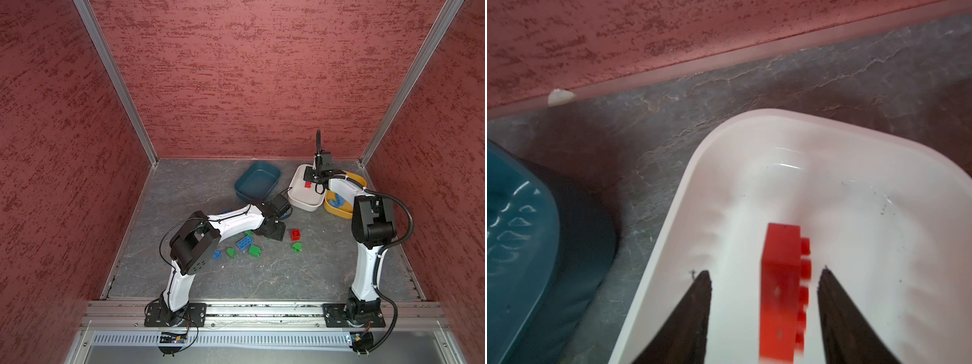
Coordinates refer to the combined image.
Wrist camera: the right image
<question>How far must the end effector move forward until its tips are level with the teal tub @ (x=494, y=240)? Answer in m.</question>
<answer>The teal tub @ (x=494, y=240) is 0.102 m ahead.</answer>
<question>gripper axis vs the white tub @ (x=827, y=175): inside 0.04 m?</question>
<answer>nope</answer>
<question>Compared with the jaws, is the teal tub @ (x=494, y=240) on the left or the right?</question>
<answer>Left.</answer>
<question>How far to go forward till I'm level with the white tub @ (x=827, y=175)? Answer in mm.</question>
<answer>I'd say 91 mm.</answer>
